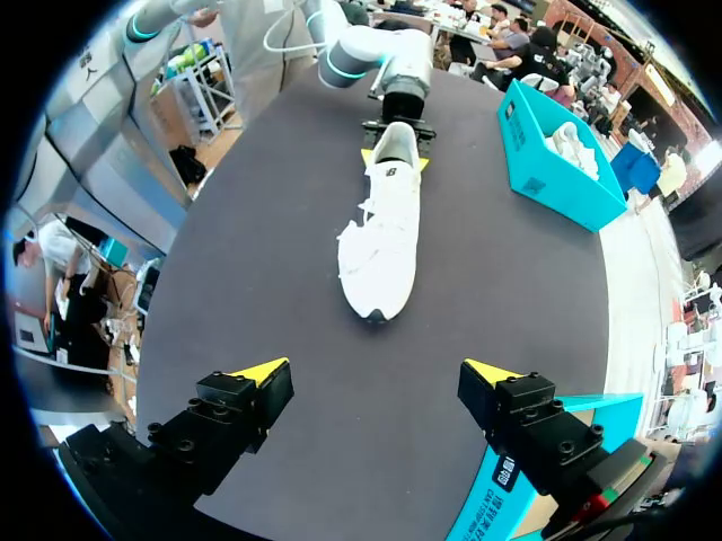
The photo places the shoe @ [384, 225] at a depth of twenty-nine centimetres.
The nearer to the camera, of point [475, 85] and point [505, 407], is point [505, 407].
In the real scene, the shoe @ [384, 225] and point [475, 85] are separated by eighty centimetres, point to point.
Between point [300, 94] and point [539, 220], the one that comes first in depth is point [539, 220].
Of the pair point [197, 378] and point [177, 241], the one farther out is point [177, 241].
The camera sees point [469, 244] at a depth of thirty-eight centimetres.
In the real scene, point [177, 241] and point [539, 220] are separated by seventy-five centimetres, point to point.
